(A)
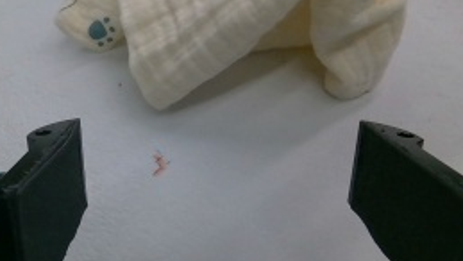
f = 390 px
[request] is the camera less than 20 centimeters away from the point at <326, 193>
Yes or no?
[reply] Yes
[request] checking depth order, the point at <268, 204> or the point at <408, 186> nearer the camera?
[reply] The point at <408, 186>
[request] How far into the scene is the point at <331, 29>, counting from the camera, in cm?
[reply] Roughly 17.8 centimeters
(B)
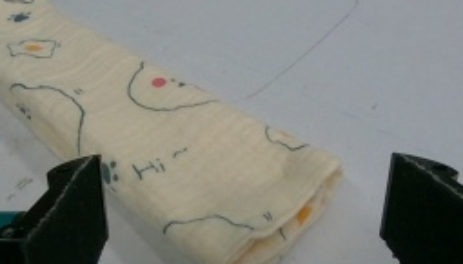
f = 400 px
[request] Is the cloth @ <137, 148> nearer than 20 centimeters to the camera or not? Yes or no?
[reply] Yes
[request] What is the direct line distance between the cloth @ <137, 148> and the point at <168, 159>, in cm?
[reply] Roughly 1.6 centimeters
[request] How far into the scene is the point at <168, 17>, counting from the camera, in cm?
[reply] Roughly 28.9 centimeters
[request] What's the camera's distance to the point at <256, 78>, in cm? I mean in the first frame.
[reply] Roughly 21.0 centimeters
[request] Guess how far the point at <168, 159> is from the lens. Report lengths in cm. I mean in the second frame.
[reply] Roughly 16.4 centimeters
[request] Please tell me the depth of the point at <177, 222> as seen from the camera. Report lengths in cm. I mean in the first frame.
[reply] Roughly 15.7 centimeters
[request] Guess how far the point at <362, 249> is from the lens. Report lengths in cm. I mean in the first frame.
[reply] Roughly 15.8 centimeters
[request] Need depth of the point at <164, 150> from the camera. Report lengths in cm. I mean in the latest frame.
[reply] Roughly 16.9 centimeters
